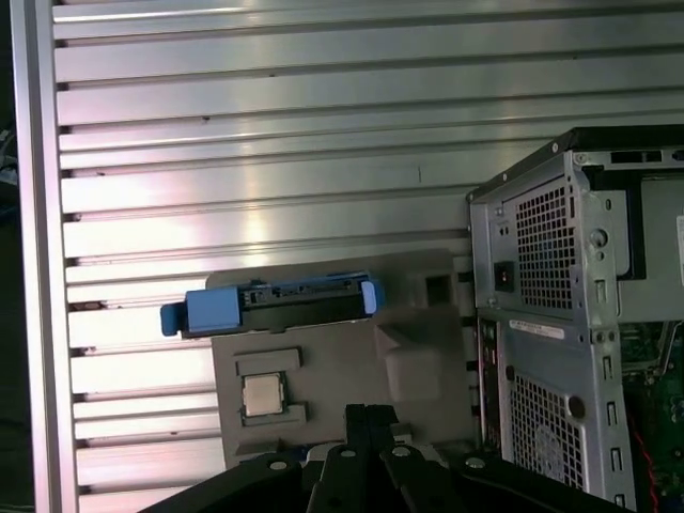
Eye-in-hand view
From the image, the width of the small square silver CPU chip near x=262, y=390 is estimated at 3.4cm.
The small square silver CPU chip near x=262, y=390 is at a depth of 35.7cm.
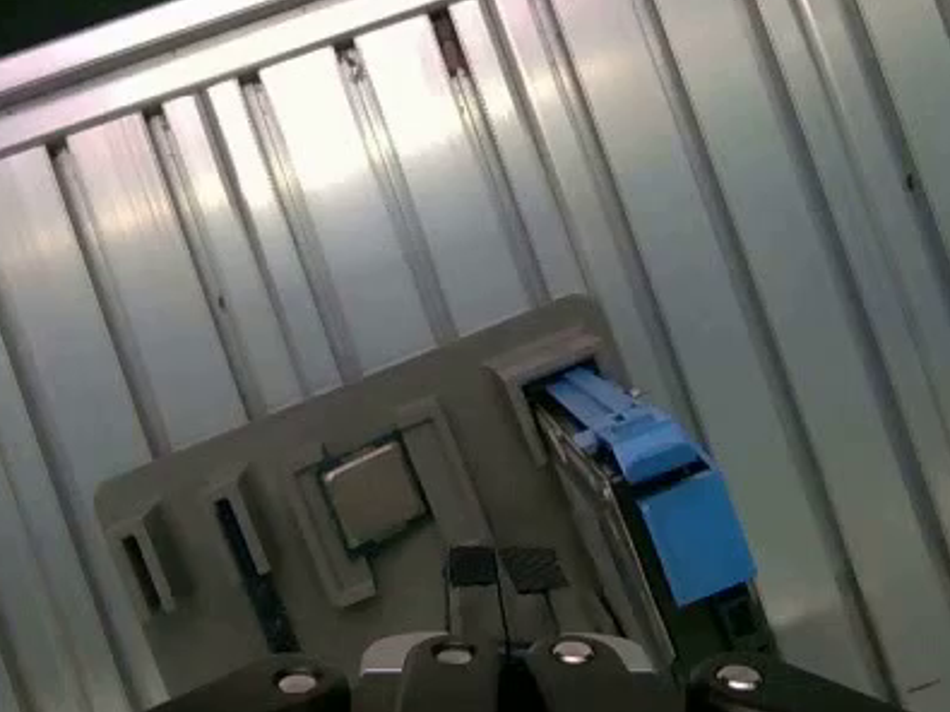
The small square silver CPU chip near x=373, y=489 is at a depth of 35.7cm.
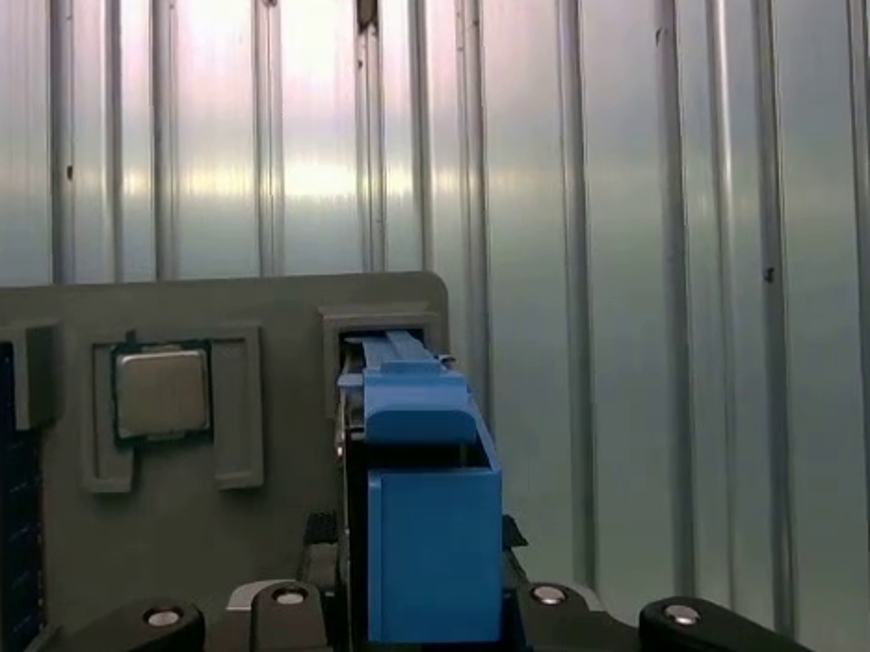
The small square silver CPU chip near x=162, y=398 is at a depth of 26.7cm.
